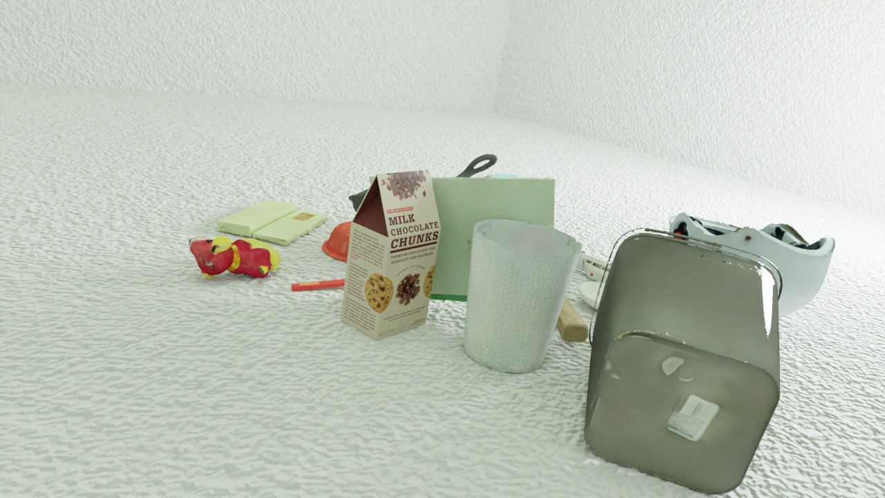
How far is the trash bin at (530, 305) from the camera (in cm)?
79.5
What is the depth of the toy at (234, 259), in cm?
92.2
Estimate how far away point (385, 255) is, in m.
0.785
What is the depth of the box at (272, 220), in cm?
116.1
